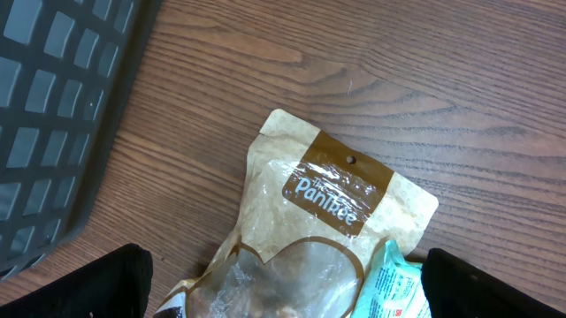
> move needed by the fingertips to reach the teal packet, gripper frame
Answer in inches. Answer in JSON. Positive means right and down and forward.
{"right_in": 3.1, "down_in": 4.2, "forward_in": 2.7}
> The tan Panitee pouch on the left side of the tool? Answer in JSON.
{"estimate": false}
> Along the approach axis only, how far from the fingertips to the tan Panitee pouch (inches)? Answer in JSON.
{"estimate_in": 4.5}
